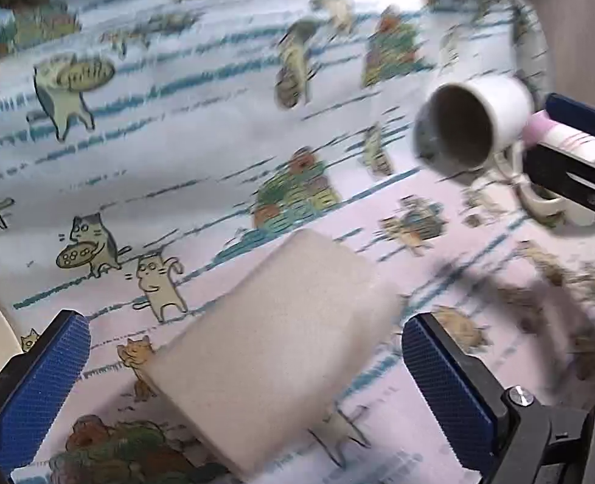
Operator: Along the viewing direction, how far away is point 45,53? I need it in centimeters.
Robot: I'd say 14.1 cm.
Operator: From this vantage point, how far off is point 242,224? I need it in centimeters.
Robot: The depth is 26.8 cm.
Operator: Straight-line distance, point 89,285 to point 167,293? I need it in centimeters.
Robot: roughly 5.2 cm
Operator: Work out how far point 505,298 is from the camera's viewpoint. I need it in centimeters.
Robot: 23.3 cm or so.
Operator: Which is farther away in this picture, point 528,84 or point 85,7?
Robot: I'd go with point 528,84.
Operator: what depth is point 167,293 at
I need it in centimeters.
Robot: Roughly 23.1 cm from the viewpoint.
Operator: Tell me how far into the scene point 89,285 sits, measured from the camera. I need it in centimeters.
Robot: 21.1 cm or so.
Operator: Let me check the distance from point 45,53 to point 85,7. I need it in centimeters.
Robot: roughly 7.1 cm
